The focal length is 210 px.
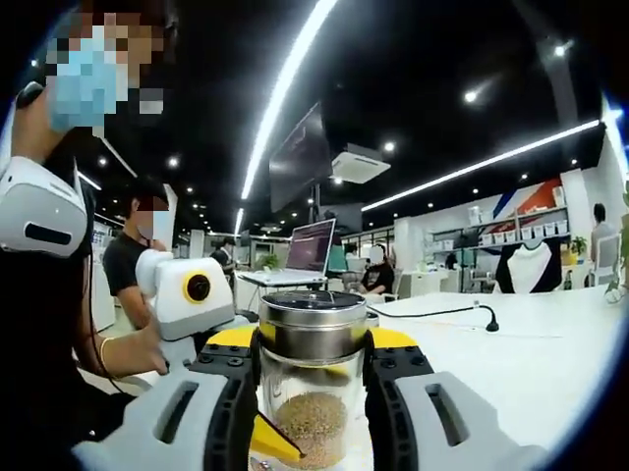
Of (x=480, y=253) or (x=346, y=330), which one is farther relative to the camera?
(x=480, y=253)

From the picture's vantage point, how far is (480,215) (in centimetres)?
384.7

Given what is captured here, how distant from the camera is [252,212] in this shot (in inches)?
218.67

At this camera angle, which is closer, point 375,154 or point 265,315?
point 265,315

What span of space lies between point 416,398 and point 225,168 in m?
4.385

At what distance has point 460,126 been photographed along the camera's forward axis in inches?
88.18

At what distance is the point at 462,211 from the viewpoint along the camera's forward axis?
14.104 ft

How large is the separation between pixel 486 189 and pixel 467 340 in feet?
17.987

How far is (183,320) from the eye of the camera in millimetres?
130

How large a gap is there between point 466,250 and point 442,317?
136.65 inches

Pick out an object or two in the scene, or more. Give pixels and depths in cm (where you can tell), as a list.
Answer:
- open laptop (310, 250): 91.8 cm
- black cable (442, 312)

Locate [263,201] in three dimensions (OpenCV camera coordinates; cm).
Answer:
(-130.4, -91.3, 549.3)

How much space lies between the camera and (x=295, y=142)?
929 mm

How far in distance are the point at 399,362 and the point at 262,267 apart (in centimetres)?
322.3

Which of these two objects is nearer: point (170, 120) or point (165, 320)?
point (165, 320)

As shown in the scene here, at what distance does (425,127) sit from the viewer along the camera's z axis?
97.96 inches

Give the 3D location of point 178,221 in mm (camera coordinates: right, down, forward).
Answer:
(-3759, -392, 4973)

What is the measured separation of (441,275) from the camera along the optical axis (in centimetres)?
317.5
